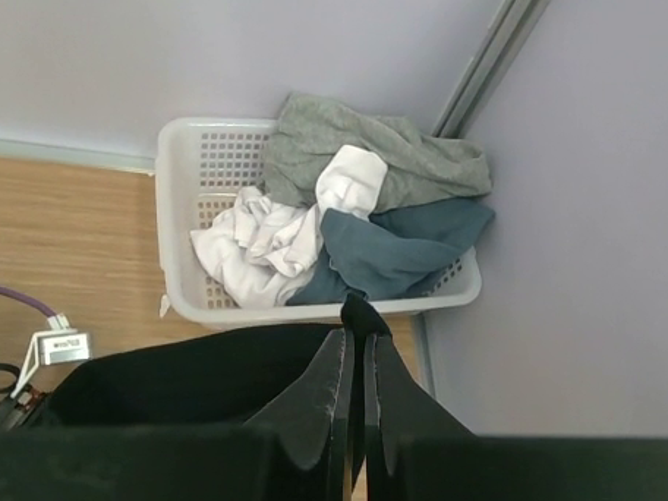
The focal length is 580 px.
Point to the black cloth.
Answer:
[177,380]

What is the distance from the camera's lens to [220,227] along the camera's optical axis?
2.341ft

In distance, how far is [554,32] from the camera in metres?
0.573

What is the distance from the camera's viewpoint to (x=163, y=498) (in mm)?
32

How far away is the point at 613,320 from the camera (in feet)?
1.505

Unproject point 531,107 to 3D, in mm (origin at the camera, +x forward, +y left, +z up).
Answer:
(602, -210, 152)

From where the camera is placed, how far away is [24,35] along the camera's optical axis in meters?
0.625

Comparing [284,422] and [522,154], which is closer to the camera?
[284,422]

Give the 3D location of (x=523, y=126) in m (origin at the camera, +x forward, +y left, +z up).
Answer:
(0.614, -0.206, 0.134)

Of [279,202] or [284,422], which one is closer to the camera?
[284,422]

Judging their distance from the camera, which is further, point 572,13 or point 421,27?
point 421,27

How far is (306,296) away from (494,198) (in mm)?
243

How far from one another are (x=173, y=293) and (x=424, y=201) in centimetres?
31.3

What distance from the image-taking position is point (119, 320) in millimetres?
643

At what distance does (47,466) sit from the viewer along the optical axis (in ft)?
0.110

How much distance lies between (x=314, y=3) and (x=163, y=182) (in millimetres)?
247

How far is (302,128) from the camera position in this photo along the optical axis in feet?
2.286

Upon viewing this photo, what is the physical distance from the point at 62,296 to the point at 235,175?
24.9 cm
